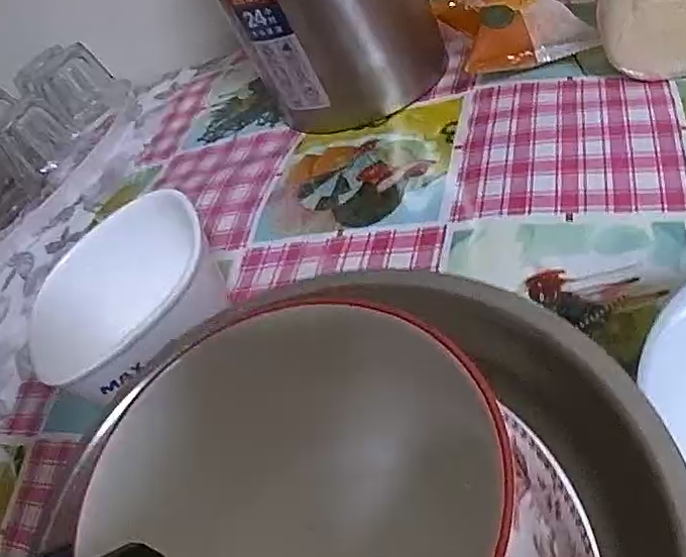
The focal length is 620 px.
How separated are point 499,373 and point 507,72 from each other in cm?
26.7

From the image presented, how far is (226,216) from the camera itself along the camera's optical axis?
0.393 metres

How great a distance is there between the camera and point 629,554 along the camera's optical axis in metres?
0.133

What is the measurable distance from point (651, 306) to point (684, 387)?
71mm

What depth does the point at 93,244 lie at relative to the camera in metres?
0.336

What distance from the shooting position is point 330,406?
0.515 feet

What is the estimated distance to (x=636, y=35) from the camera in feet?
1.013

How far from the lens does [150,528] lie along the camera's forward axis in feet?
0.497

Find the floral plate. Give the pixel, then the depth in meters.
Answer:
(560, 548), 0.146 meters

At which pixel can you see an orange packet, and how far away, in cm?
[510, 4], 36.5 cm

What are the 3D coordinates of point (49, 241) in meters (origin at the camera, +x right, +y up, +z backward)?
(-0.259, 0.044, -0.508)

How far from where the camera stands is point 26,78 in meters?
0.609

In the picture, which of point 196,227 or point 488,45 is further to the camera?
point 488,45

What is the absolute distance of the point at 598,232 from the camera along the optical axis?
27.2 centimetres

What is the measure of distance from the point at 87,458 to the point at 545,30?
34.4cm

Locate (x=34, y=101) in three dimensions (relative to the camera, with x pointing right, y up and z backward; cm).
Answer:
(-28.8, 17.8, -51.5)

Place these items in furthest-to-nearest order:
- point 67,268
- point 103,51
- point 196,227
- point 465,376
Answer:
point 103,51 → point 67,268 → point 196,227 → point 465,376

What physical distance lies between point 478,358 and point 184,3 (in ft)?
1.788

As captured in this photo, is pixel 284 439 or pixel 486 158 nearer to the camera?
pixel 284 439
